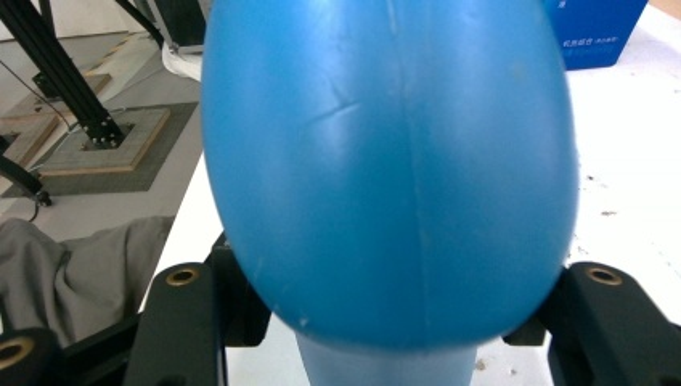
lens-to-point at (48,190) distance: 1.33m
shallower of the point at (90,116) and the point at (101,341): the point at (101,341)
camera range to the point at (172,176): 1.31m
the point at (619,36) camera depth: 0.31m
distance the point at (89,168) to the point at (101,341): 1.60m
